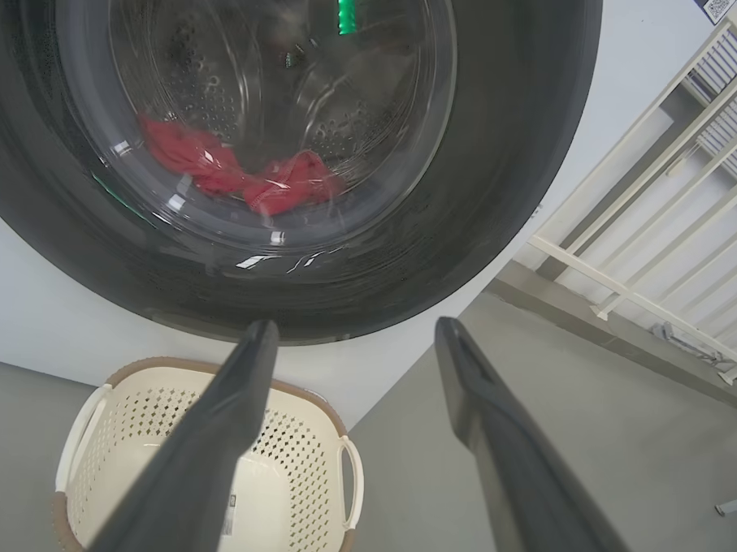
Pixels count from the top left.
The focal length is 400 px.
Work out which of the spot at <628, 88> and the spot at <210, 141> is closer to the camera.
The spot at <628, 88>.
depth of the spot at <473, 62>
Approximately 29.8cm.
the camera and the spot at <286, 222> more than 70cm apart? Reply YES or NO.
NO.
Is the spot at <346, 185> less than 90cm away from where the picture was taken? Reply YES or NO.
YES.
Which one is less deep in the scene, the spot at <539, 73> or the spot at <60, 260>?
The spot at <539, 73>.
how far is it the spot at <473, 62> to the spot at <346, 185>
Approximately 18.4cm.
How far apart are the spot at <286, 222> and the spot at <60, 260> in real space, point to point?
Approximately 21.7cm.
